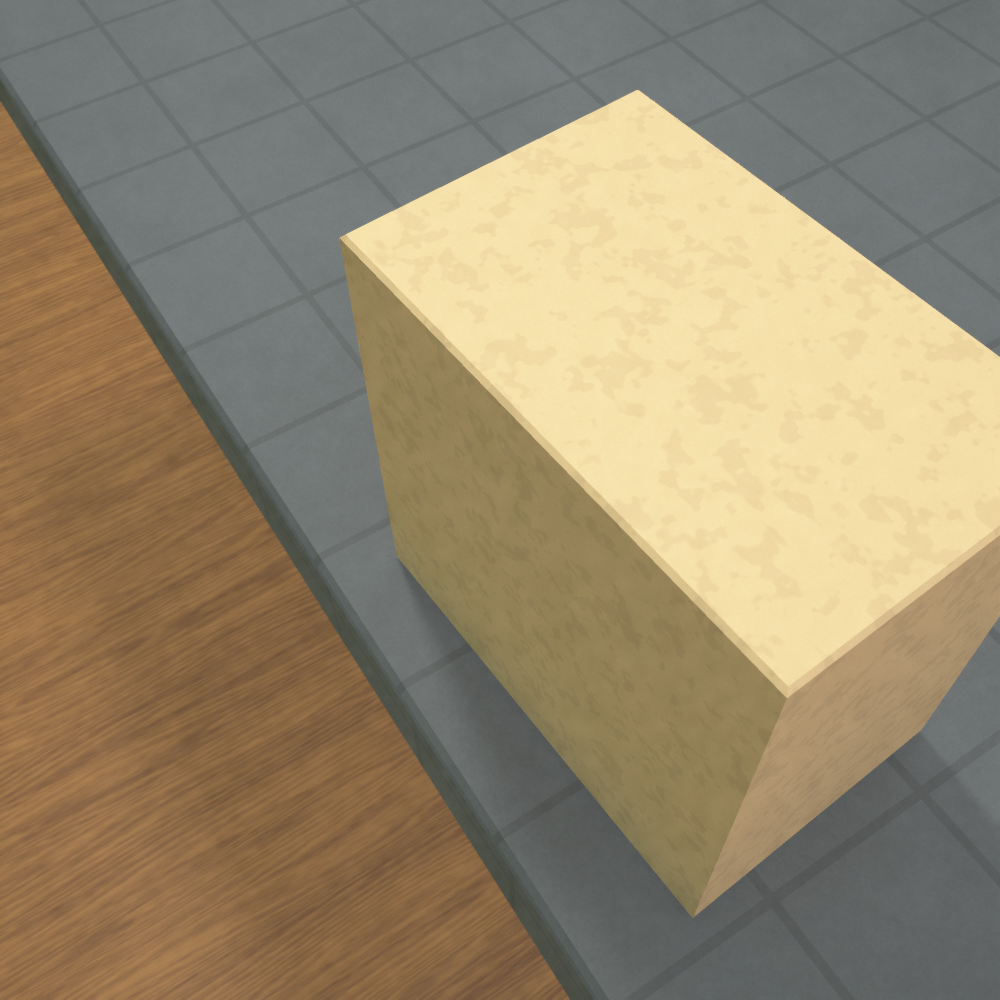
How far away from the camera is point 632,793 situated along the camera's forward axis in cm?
20.2

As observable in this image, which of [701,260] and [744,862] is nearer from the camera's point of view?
[701,260]

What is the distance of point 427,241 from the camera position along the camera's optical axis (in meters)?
0.18

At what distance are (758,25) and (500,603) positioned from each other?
0.836ft

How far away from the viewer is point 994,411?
0.16 m

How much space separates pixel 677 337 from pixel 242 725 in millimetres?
1034

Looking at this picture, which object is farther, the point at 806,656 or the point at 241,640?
the point at 241,640

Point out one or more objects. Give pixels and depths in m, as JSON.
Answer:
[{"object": "box", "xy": [680, 477], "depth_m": 0.151}]

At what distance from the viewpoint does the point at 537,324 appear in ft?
0.55

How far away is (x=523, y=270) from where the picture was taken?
0.572 ft

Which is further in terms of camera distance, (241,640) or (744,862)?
(241,640)

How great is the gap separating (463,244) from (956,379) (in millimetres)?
76

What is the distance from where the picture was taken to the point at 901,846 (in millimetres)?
218

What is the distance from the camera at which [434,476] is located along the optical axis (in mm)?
203

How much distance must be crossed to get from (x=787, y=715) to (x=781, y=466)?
0.03 m

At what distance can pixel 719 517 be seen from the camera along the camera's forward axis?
14.7 centimetres

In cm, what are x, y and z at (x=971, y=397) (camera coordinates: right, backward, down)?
(6.5, -15.8, -1.4)

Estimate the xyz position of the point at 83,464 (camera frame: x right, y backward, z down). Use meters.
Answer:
(-0.484, -1.322, -0.041)
